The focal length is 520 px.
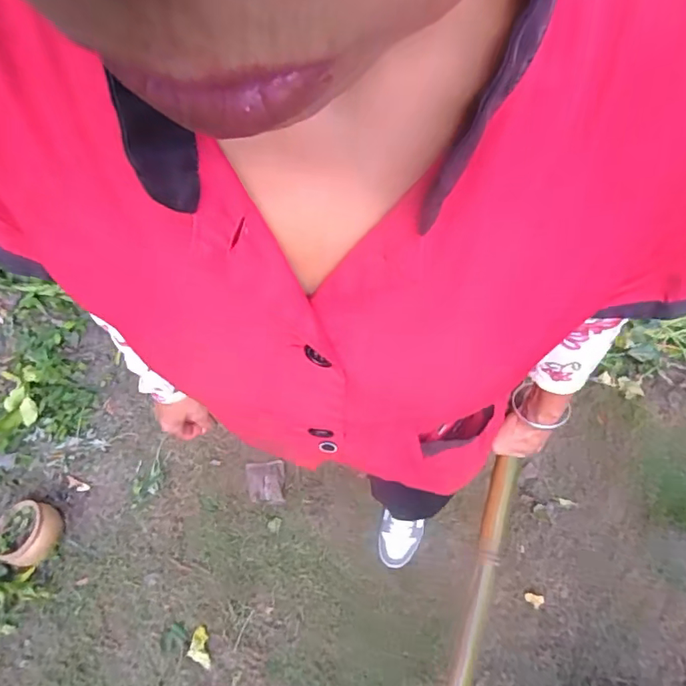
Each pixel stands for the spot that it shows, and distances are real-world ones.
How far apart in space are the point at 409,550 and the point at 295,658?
0.318 meters

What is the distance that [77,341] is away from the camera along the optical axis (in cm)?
132.7

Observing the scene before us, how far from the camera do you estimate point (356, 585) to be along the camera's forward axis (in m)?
1.114

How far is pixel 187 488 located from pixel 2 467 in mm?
437

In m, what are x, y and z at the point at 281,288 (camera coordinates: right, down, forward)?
(-0.027, -0.024, 0.225)

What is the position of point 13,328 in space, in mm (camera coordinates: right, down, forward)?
(-840, -37, 1326)

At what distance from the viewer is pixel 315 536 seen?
1.161 meters

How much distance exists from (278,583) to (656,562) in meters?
0.800

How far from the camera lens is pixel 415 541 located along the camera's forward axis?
44.39 inches

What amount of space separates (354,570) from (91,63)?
1.114 m

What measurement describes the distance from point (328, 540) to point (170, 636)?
0.383 m

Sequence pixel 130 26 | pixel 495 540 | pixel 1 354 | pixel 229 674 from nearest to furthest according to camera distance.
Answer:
pixel 130 26 < pixel 495 540 < pixel 229 674 < pixel 1 354

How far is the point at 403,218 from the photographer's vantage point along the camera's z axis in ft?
0.661

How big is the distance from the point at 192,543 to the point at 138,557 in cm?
12.3

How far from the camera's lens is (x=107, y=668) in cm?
106.9

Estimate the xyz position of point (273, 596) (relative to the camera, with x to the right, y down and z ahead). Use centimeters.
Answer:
(-14.9, 54.6, 111.8)

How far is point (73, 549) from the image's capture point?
1.166 meters

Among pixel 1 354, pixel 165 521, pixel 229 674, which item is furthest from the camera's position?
pixel 1 354

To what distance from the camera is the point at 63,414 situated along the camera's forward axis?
49.40 inches

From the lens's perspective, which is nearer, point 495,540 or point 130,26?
point 130,26

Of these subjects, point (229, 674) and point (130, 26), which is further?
point (229, 674)

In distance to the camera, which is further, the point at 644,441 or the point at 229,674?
the point at 644,441

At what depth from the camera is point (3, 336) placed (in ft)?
4.339
